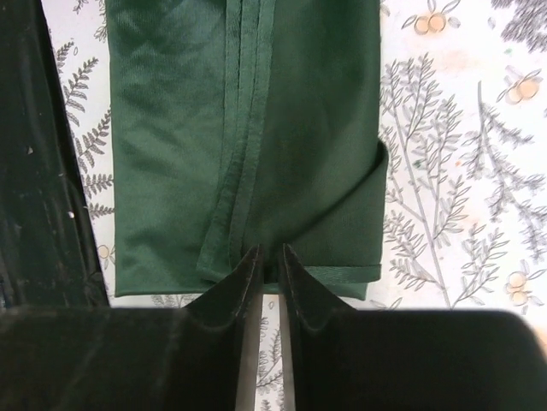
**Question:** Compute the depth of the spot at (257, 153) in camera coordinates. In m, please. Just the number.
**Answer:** 0.19

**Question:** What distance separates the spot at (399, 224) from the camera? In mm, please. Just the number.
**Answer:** 192

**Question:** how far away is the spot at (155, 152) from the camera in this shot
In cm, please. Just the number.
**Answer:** 20

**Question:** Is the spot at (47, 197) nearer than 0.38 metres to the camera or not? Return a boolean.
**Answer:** True

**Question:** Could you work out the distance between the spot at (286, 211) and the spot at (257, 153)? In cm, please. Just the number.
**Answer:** 4

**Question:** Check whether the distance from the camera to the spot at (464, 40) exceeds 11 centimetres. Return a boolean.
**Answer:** True

